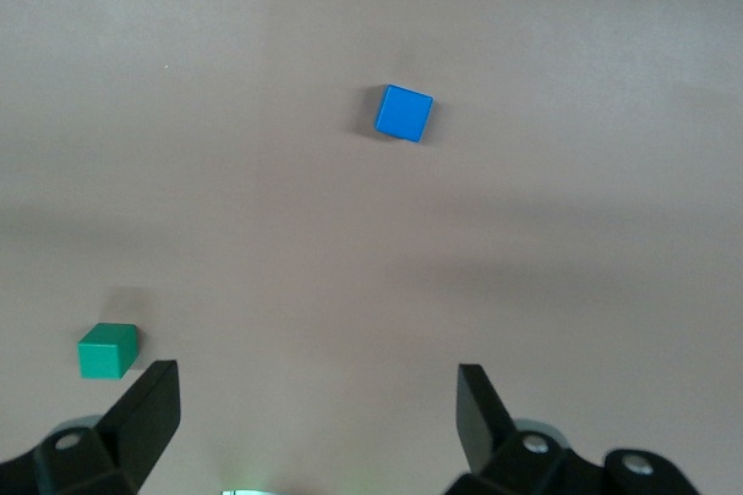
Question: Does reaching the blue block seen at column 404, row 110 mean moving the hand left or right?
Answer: Right.

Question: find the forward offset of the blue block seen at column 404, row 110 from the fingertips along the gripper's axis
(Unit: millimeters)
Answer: About 348 mm.

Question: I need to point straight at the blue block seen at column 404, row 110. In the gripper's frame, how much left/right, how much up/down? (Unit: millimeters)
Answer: 67 mm right, then 118 mm up.

